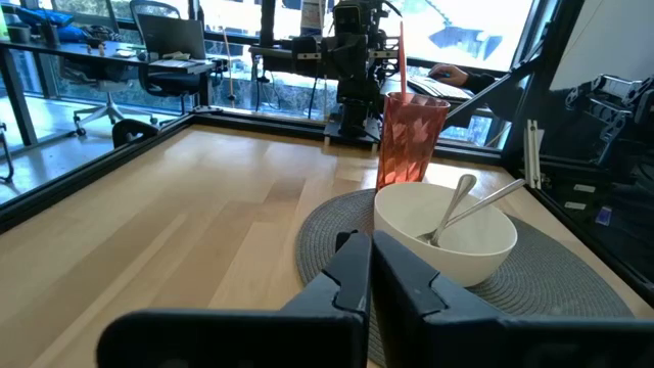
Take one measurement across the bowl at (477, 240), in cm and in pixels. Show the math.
Real span ≈ 15.7 cm
Edge pixels: (388, 186), (502, 262)
Span in the image = √((502 − 388)² + (262 − 186)²) = 137 px
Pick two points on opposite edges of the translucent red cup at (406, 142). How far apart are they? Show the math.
Real span ≈ 7.8 cm
Edge pixels: (381, 140), (435, 145)
Span in the image = √((435 − 381)² + (145 − 140)²) = 54 px
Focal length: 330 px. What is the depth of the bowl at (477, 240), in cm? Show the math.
Distance from the camera = focal length × real span ÷ span in the image = 330 × 15.7 ÷ 137 = 37.8 cm
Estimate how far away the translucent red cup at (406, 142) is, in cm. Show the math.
Distance from the camera = focal length × real span ÷ span in the image = 330 × 7.8 ÷ 54 = 47.7 cm
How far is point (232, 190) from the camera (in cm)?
49.1
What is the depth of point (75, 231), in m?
0.361
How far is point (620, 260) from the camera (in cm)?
42.0
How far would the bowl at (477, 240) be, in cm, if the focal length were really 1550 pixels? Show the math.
Distance from the camera = focal length × real span ÷ span in the image = 1550 × 15.7 ÷ 137 = 177.6 cm
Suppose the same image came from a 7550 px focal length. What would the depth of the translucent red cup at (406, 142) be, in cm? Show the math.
Distance from the camera = focal length × real span ÷ span in the image = 7550 × 7.8 ÷ 54 = 1090.6 cm
